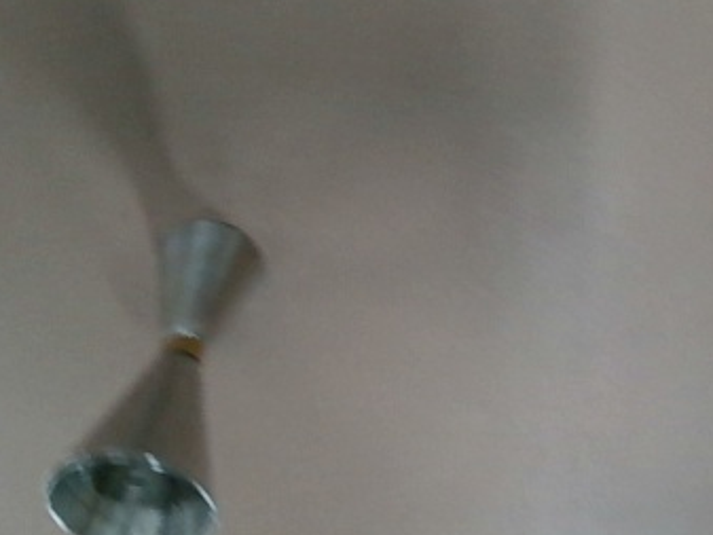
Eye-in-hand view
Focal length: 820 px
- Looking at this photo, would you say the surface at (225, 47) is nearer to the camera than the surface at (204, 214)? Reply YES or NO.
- YES
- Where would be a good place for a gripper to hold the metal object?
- Around its narrow middle
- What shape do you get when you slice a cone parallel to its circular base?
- A circle
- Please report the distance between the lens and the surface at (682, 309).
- 31.7 cm
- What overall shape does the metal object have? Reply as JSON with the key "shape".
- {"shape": "hourglass"}
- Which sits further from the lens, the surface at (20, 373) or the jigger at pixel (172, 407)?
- The surface at (20, 373)
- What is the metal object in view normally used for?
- It is normally used to measure liquids when mixing drinks.
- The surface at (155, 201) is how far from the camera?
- 30.8 cm
